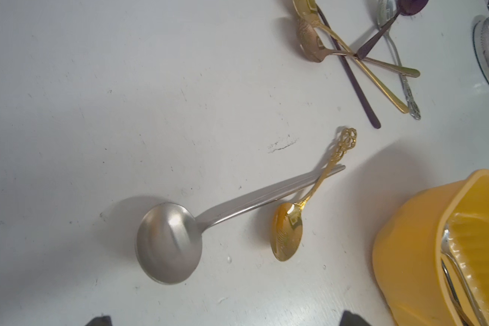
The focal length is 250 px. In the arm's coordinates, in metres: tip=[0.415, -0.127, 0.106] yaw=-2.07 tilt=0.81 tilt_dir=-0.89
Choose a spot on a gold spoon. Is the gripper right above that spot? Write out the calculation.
Gold spoon: pixel (287, 227)
Where the gripper would land: (162, 286)
Offset right in the picture ≈ 0.101 m
Offset up in the picture ≈ 0.038 m
Picture right, in the arm's axes = (cos(yaw), sin(yaw)) = (cos(-2.07), sin(-2.07)) = (-0.479, -0.878)
Picture up, in the arm's axes = (-sin(yaw), cos(yaw)) = (0.878, -0.479)
Move = offset right × picture right + offset up × picture up = 0.101 × (-0.479, -0.878) + 0.038 × (0.878, -0.479) = (-0.015, -0.107) m
New position = tip + move = (0.415, -0.127) + (-0.015, -0.107) = (0.400, -0.234) m
Length of the move = √((-0.015)² + (-0.107)²) = 0.108 m
Lined up (within 0.02 m)? 0.108 ≥ 0.02, so no
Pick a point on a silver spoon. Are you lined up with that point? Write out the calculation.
Silver spoon: pixel (168, 244)
Where the gripper would land: (162, 286)
Offset right in the picture ≈ 0.002 m
Offset up in the picture ≈ 0.025 m
Picture right, in the arm's axes = (cos(yaw), sin(yaw)) = (cos(-2.07), sin(-2.07)) = (-0.479, -0.878)
Picture up, in the arm's axes = (-sin(yaw), cos(yaw)) = (0.878, -0.479)
Move = offset right × picture right + offset up × picture up = 0.002 × (-0.479, -0.878) + 0.025 × (0.878, -0.479) = (0.021, -0.014) m
New position = tip + move = (0.415, -0.127) + (0.021, -0.014) = (0.436, -0.141) m
Length of the move = √(0.021² + (-0.014)²) = 0.025 m
Lined up (within 0.02 m)? 0.025 ≥ 0.02, so no
